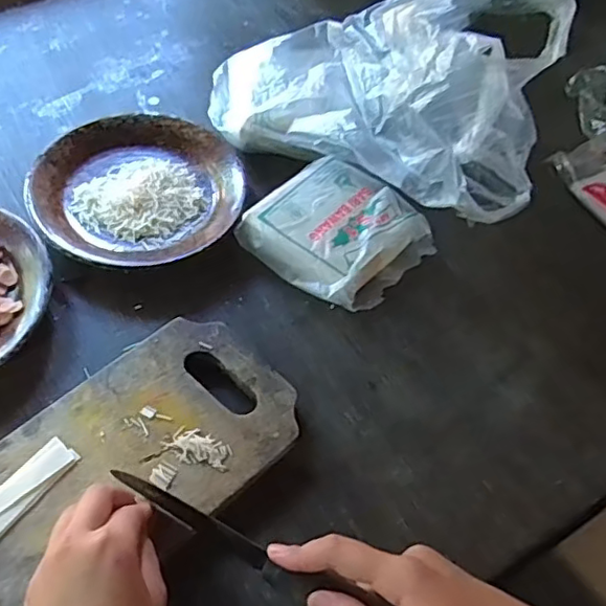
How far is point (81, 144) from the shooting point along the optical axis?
22.24 inches

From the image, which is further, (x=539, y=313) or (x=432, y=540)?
(x=539, y=313)

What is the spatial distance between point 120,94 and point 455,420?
1.508 feet

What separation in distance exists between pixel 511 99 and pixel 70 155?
0.375m

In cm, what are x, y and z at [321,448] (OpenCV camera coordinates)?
(1.1, 10.4, 44.2)

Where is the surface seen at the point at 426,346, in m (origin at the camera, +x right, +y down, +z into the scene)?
(0.094, 0.037, 0.517)

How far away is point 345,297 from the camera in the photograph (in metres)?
0.485

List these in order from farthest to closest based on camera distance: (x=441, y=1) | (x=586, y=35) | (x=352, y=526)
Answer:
(x=586, y=35) > (x=441, y=1) > (x=352, y=526)

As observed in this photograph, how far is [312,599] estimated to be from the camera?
334 mm

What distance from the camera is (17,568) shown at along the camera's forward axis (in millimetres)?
342

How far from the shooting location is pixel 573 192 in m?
0.634

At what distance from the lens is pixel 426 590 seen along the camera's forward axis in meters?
0.312

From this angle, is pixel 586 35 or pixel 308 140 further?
pixel 586 35

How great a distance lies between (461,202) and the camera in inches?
19.44

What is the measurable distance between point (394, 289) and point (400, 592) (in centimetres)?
27.3

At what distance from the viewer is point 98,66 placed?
67.0 centimetres

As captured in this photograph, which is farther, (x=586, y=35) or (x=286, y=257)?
(x=586, y=35)

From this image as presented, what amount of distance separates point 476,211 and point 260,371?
20.4 centimetres

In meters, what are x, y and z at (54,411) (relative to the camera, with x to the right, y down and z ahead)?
(-0.173, 0.076, 0.410)

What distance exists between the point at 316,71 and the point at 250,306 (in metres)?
0.234

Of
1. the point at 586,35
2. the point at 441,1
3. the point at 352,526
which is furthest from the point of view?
the point at 586,35

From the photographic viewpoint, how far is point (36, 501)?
0.369 metres

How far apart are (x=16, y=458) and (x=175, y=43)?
20.34 inches
